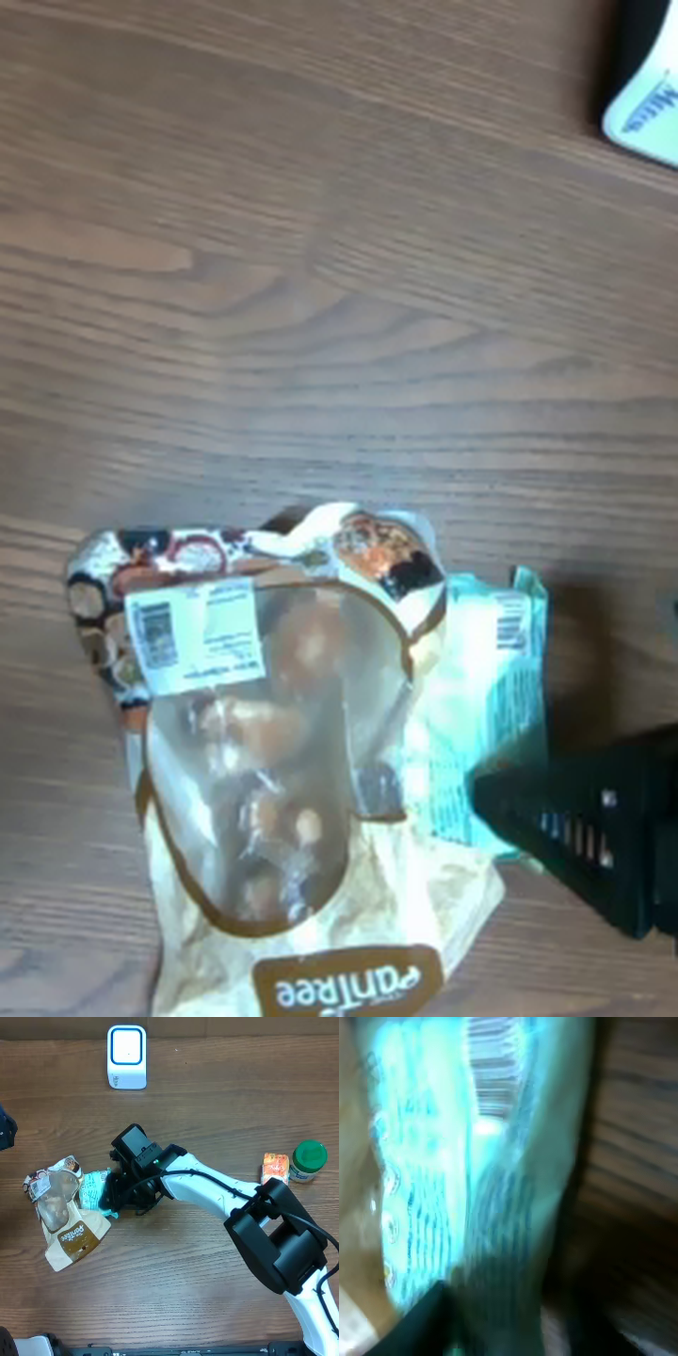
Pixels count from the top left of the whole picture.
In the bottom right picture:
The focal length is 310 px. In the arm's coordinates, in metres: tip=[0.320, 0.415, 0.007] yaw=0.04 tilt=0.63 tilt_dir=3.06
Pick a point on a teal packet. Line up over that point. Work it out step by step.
Teal packet: at (462, 1158)
Spot straight below the gripper: (514, 1297)
Offset right in the picture ~ -0.012 m
Offset up in the picture ~ 0.045 m
Picture right, in the arm's axes = (cos(yaw), sin(yaw)) = (cos(0.04), sin(0.04)) = (0.999, 0.040)
Picture up, in the arm's axes = (-sin(yaw), cos(yaw)) = (-0.040, 0.999)
Move = offset right * picture right + offset up * picture up = -0.012 * (0.999, 0.040) + 0.045 * (-0.040, 0.999) = (-0.014, 0.044) m
Goal = tip + move = (0.320, 0.415) + (-0.014, 0.044) = (0.306, 0.459) m
Distance to move = sqrt((-0.014)**2 + 0.044**2) = 0.046 m
Already lined up (within 0.02 m)? 0.046 >= 0.02, so no
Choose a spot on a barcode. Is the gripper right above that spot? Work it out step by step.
Barcode: at (494, 1064)
Spot straight below the gripper: (514, 1297)
Offset right in the picture ~ -0.002 m
Offset up in the picture ~ 0.068 m
Picture right, in the arm's axes = (cos(yaw), sin(yaw)) = (cos(0.04), sin(0.04)) = (0.999, 0.040)
Picture up, in the arm's axes = (-sin(yaw), cos(yaw)) = (-0.040, 0.999)
Move = offset right * picture right + offset up * picture up = -0.002 * (0.999, 0.040) + 0.068 * (-0.040, 0.999) = (-0.005, 0.068) m
Goal = tip + move = (0.320, 0.415) + (-0.005, 0.068) = (0.315, 0.483) m
Distance to move = sqrt((-0.005)**2 + 0.068**2) = 0.068 m
Lined up (within 0.02 m)? 0.068 >= 0.02, so no
